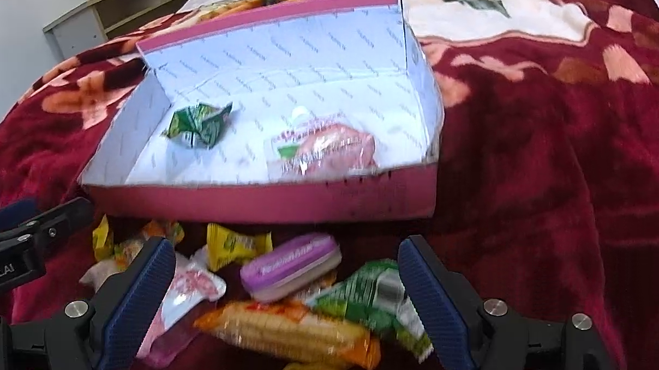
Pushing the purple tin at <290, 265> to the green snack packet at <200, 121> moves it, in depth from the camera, farther
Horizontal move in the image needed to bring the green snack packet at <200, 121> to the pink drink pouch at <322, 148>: right.
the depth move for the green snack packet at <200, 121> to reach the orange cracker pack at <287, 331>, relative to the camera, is closer
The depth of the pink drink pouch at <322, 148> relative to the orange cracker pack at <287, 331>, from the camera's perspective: farther.
